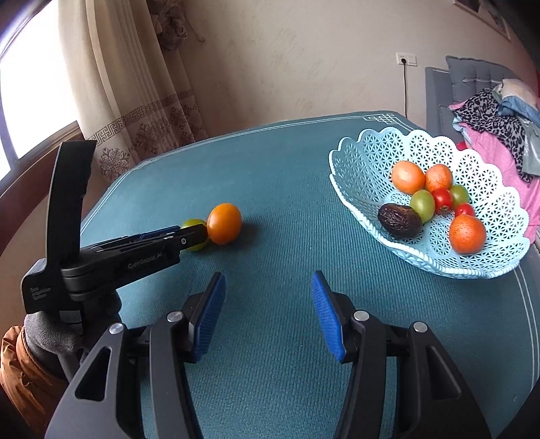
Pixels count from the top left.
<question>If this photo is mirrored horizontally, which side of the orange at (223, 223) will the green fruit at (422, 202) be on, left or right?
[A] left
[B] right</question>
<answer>[A]</answer>
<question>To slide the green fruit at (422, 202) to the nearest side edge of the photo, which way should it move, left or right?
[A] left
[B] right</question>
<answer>[B]</answer>
